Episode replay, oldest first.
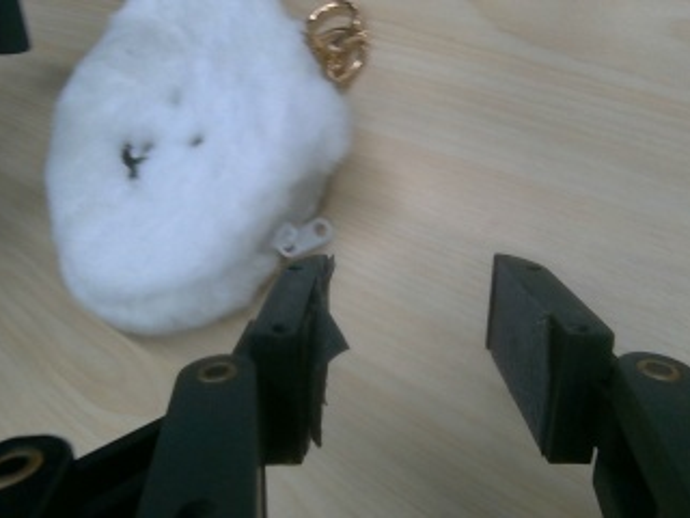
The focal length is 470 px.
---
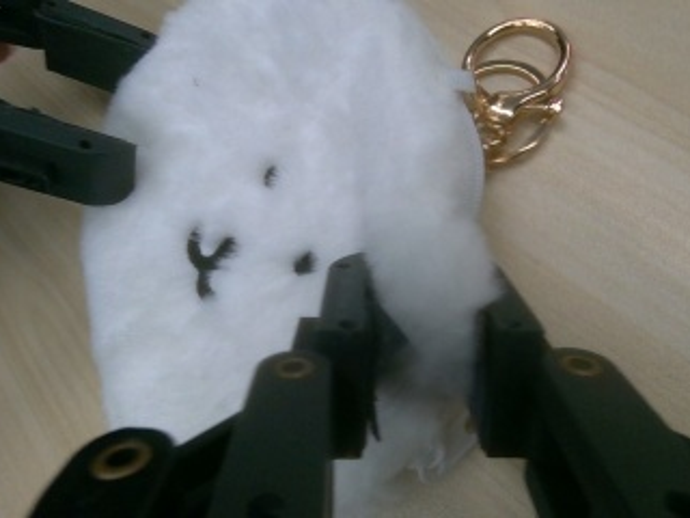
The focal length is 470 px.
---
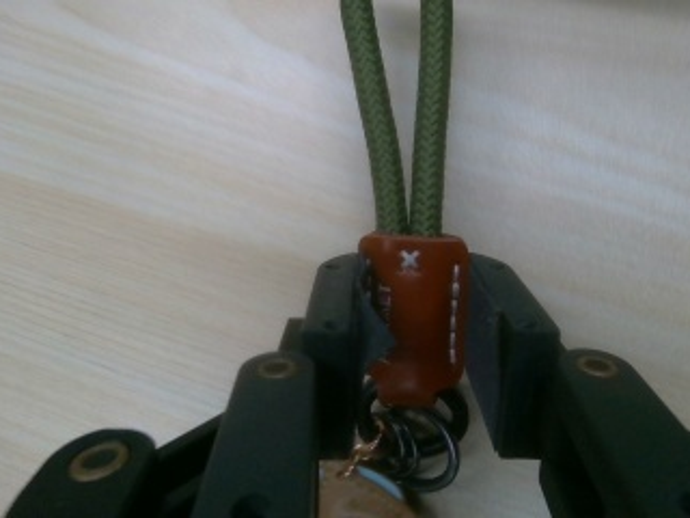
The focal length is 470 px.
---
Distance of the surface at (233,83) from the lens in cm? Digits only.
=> 13.0
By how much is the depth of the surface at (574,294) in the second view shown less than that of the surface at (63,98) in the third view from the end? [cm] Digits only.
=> 9.9
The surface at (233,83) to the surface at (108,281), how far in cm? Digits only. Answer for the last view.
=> 6.8
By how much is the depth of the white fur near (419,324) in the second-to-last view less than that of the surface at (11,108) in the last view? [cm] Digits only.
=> 6.6
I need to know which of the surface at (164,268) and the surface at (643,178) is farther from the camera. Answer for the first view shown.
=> surface at (164,268)
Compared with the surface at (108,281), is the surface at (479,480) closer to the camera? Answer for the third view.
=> Yes.
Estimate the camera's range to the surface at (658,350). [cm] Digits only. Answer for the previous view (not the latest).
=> 9.8
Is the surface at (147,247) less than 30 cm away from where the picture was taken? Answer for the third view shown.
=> Yes.
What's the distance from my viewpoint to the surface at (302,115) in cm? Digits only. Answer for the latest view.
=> 12.6
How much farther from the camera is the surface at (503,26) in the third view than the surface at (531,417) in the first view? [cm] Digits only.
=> 3.6
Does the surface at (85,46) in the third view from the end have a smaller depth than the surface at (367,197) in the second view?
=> No.
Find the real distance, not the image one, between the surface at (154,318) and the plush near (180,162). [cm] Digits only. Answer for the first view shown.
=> 5.6
